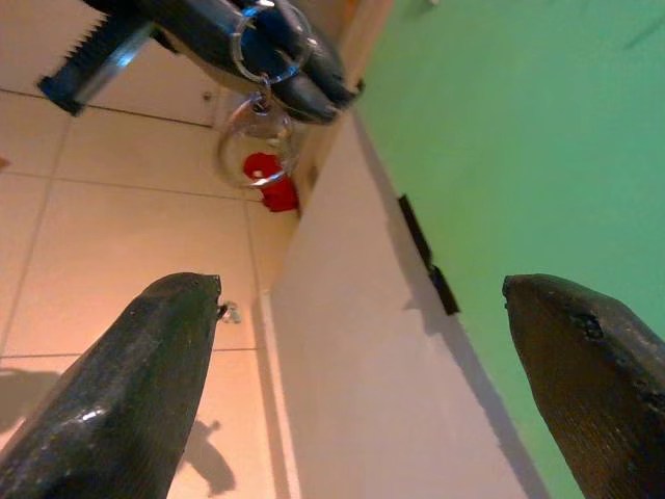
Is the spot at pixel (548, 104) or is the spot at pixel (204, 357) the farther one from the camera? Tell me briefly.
The spot at pixel (548, 104) is further away.

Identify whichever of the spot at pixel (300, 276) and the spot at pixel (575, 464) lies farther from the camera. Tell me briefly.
That would be the spot at pixel (300, 276).

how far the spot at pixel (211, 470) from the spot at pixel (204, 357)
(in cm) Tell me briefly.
That's roughly 86.9cm.

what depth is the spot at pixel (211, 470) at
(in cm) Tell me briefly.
It's roughly 82.1cm from the lens.

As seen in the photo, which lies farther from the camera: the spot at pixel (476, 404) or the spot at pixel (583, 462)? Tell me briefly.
The spot at pixel (476, 404) is the farther one.

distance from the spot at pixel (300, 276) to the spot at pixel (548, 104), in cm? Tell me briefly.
I'd say 60.0cm.

